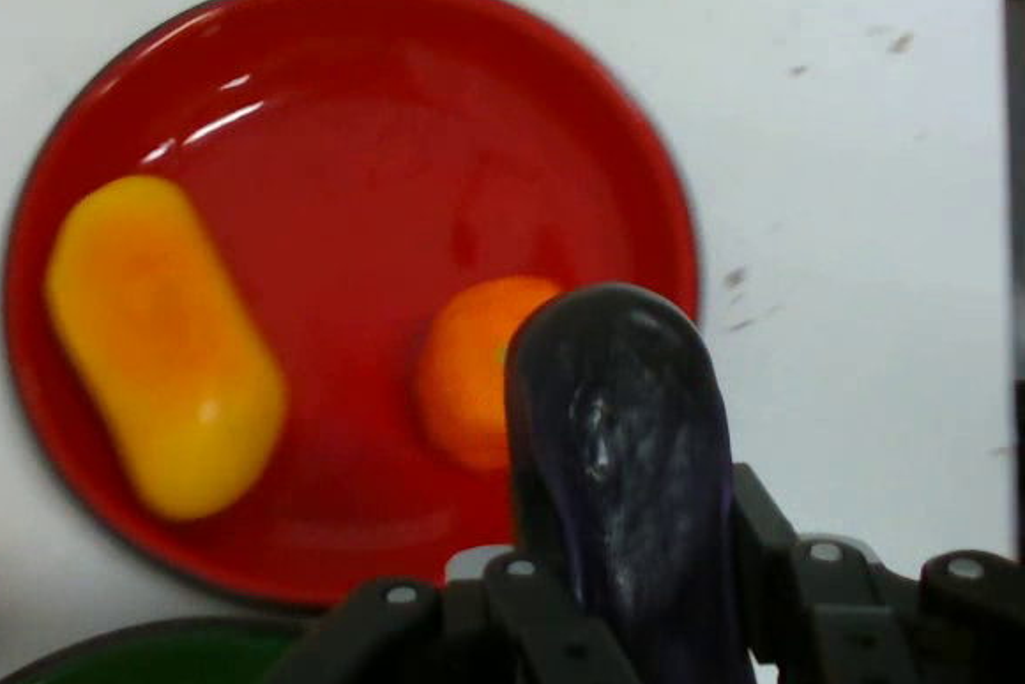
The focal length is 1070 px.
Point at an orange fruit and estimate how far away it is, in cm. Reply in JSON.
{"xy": [458, 382], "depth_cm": 34.1}
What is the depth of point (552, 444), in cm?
17.6
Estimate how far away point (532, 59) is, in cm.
40.9
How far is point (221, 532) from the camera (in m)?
0.362
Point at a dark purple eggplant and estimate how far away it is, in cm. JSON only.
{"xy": [621, 449], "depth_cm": 17.4}
